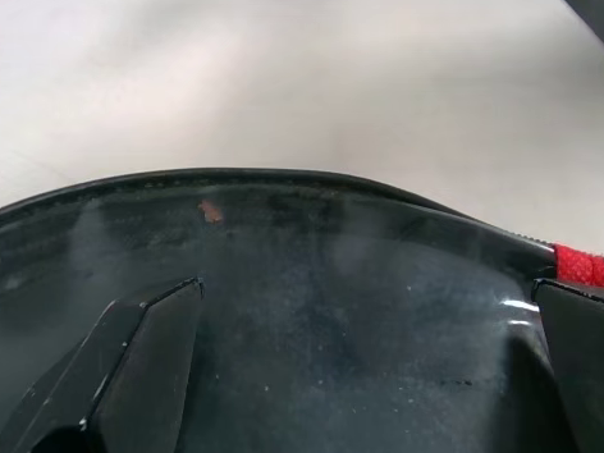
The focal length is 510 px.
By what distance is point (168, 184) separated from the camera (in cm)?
13.0

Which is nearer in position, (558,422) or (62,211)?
(558,422)

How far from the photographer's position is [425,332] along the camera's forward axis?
0.10 meters

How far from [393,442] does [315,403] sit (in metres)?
0.02

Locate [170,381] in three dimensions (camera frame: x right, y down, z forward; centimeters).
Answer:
(-2.2, 2.6, 8.4)

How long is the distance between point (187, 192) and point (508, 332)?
83 mm

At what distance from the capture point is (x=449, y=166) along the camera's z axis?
16.7 cm

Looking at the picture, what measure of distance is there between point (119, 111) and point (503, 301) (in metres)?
0.15

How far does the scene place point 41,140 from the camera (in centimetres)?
17.9

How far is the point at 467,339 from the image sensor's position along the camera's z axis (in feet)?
0.34

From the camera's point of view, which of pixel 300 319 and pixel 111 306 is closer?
pixel 111 306

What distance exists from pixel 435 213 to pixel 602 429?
0.06m

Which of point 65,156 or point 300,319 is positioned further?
point 65,156

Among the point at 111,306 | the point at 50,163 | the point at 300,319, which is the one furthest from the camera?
the point at 50,163

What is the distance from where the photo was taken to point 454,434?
8.9 cm

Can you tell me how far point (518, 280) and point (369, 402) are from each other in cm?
4.5

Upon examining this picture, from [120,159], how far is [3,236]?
5.8cm

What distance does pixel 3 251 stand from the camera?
0.384ft

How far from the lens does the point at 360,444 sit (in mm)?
89

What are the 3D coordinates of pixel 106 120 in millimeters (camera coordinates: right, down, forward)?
(-71, -38, 188)

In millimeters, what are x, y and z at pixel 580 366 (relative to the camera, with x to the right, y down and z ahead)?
(48, 24, 82)

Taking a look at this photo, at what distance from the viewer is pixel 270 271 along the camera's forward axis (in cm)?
11.5

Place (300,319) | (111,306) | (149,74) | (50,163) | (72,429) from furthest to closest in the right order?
(149,74)
(50,163)
(300,319)
(111,306)
(72,429)
